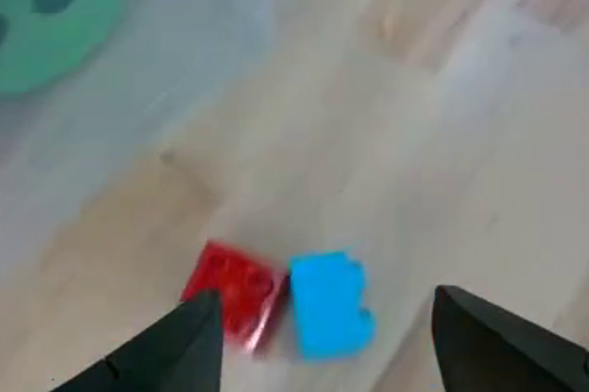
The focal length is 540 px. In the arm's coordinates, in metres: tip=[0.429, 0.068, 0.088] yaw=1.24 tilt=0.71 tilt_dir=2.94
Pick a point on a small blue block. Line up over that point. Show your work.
Small blue block: at (327, 307)
Where the gripper would land: (341, 354)
Gap right in the picture ~ -0.004 m
Gap up in the picture ~ 0.015 m
Picture right, in the arm's axes = (cos(yaw), sin(yaw)) = (cos(1.24), sin(1.24)) = (0.325, 0.946)
Picture up, in the arm's axes = (-sin(yaw), cos(yaw)) = (-0.946, 0.325)
Move = gap right * picture right + gap up * picture up = -0.004 * (0.325, 0.946) + 0.015 * (-0.946, 0.325) = (-0.015, 0.001) m
New position = tip + move = (0.429, 0.068) + (-0.015, 0.001) = (0.414, 0.069) m
Distance to move = sqrt((-0.015)**2 + 0.001**2) = 0.015 m
Already lined up (within 0.02 m)? 0.015 < 0.02, so yes
